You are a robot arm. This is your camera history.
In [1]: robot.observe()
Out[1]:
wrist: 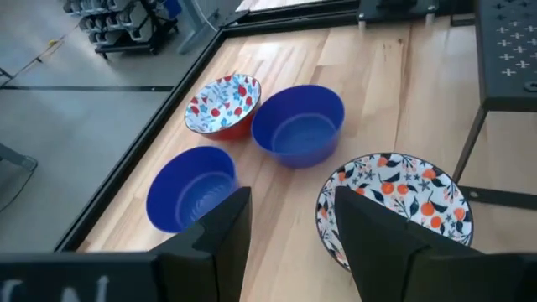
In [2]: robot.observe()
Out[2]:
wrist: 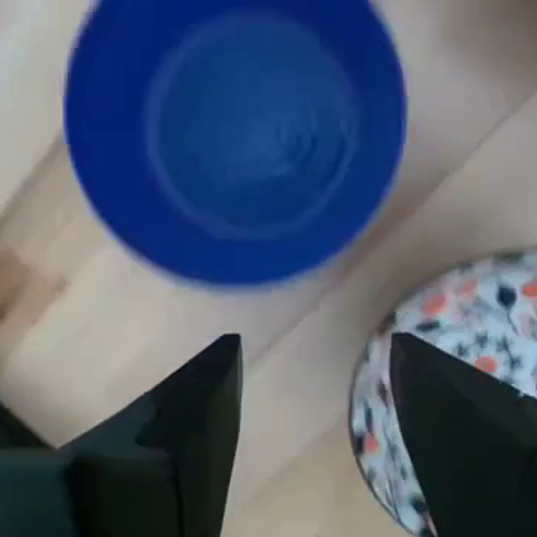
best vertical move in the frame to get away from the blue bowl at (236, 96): down
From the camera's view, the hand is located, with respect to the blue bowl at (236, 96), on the right.
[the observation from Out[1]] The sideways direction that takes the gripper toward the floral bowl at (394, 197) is right.
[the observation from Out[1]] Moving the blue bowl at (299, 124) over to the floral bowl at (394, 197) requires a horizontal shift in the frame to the right.
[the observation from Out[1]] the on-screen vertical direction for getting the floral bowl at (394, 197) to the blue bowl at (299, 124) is up
